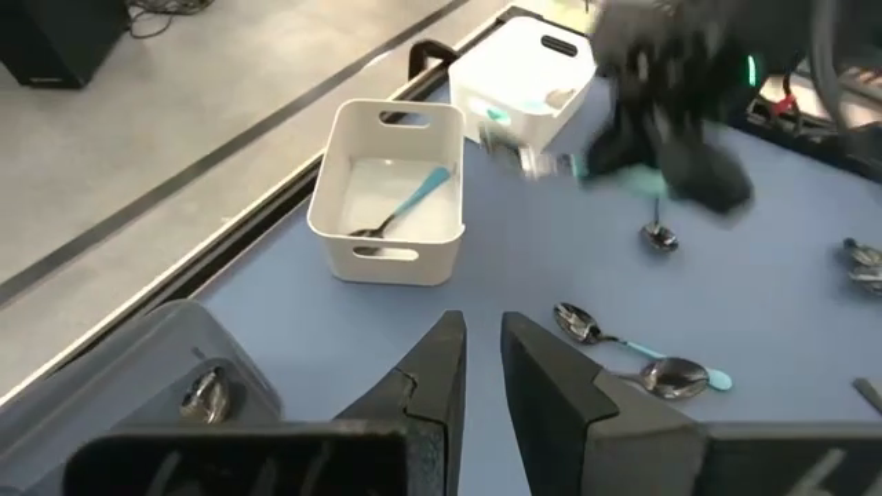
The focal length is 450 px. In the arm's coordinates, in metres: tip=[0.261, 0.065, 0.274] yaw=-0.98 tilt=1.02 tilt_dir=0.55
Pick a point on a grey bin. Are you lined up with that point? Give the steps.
Grey bin: at (179, 386)
Going straight down, the gripper lands: below the picture
Gap right in the picture ~ -0.217 m
Gap up in the picture ~ 0.091 m
Picture right, in the arm's axes = (cos(yaw), sin(yaw)) = (cos(-0.98), sin(-0.98)) = (0.557, -0.830)
Picture up, in the arm's axes = (-sin(yaw), cos(yaw)) = (0.830, 0.557)
Move = gap right * picture right + gap up * picture up = -0.217 * (0.557, -0.830) + 0.091 * (0.830, 0.557) = (-0.045, 0.231) m
New position = tip + move = (0.261, 0.065) + (-0.045, 0.231) = (0.216, 0.296) m
Distance to move = sqrt((-0.045)**2 + 0.231**2) = 0.235 m
Lined up (within 0.02 m)? 0.235 >= 0.02, so no
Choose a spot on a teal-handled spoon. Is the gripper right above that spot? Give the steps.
Teal-handled spoon: at (434, 181)
Going straight down, the gripper lands: below the picture
Gap right in the picture ~ -0.005 m
Gap up in the picture ~ 0.342 m
Picture right, in the arm's axes = (cos(yaw), sin(yaw)) = (cos(-0.98), sin(-0.98)) = (0.557, -0.830)
Picture up, in the arm's axes = (-sin(yaw), cos(yaw)) = (0.830, 0.557)
Move = gap right * picture right + gap up * picture up = -0.005 * (0.557, -0.830) + 0.342 * (0.830, 0.557) = (0.281, 0.195) m
New position = tip + move = (0.261, 0.065) + (0.281, 0.195) = (0.542, 0.260) m
Distance to move = sqrt(0.281**2 + 0.195**2) = 0.342 m
Lined up (within 0.02 m)? 0.342 >= 0.02, so no
